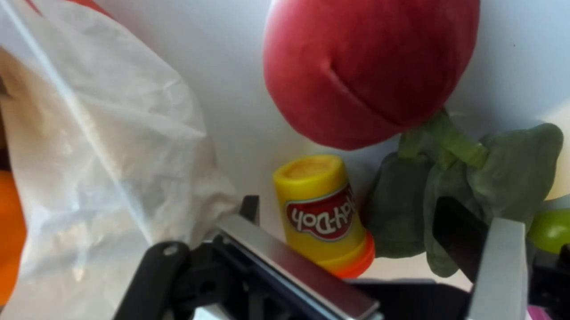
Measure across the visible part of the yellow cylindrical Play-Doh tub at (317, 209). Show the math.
True size ≈ 3.8 cm
Opposite edges: (285, 234), (355, 207)
Apparent size = √((355 − 285)² + (234 − 207)²) = 75 px
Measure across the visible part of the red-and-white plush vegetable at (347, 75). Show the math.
True size ≈ 6.9 cm
Opposite edges: (264, 75), (461, 75)
Apparent size = 461 − 264 = 197 px
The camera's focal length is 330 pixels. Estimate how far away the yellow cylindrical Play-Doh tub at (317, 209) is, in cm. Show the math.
Depth = focal length × true size ÷ apparent size = 330 × 3.8 ÷ 75 = 16.7 cm
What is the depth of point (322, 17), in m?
0.099
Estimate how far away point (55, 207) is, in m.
0.153
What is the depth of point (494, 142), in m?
0.145
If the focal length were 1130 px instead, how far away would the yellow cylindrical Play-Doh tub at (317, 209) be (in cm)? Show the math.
Depth = focal length × true size ÷ apparent size = 1130 × 3.8 ÷ 75 = 57.3 cm
